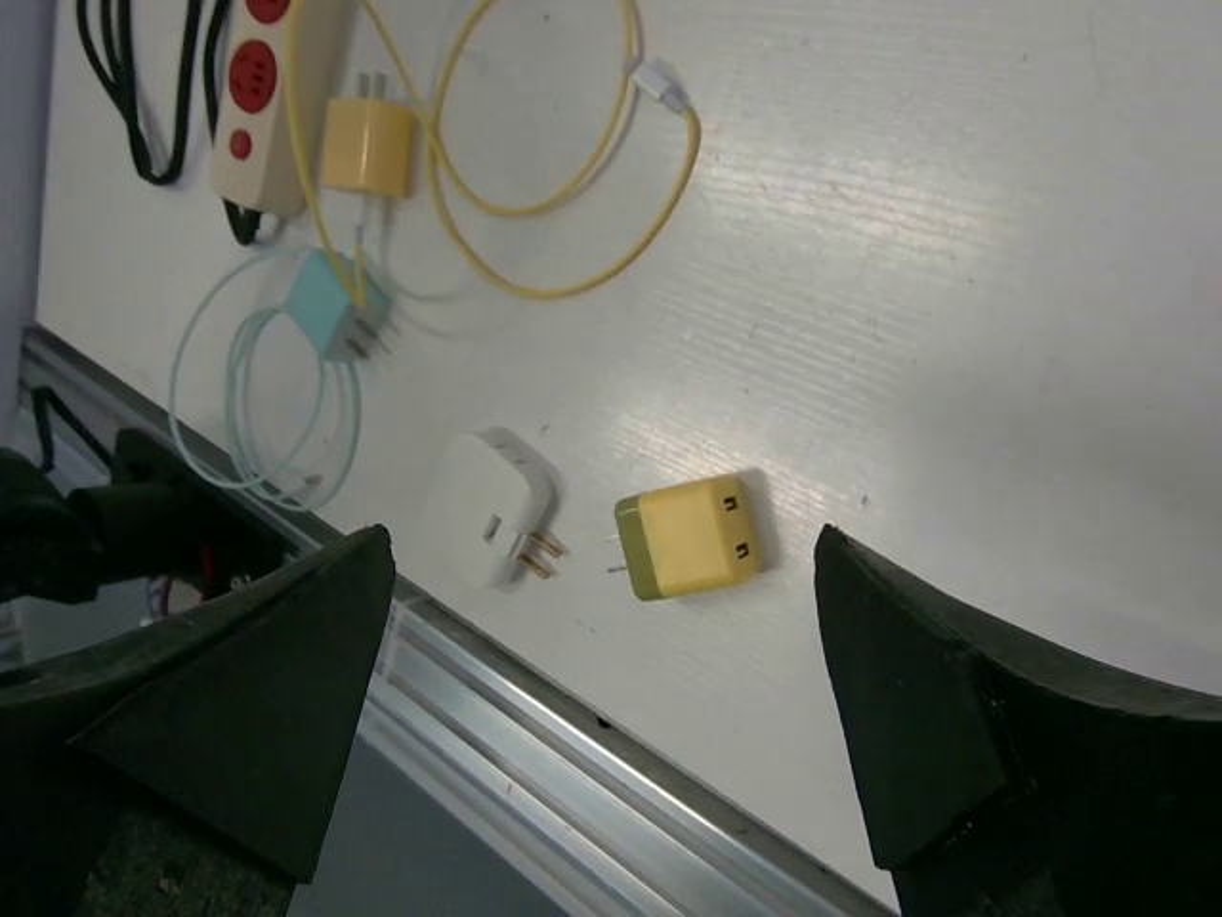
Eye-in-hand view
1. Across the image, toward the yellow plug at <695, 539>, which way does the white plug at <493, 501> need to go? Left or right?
right
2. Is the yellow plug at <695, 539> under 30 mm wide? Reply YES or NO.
NO.
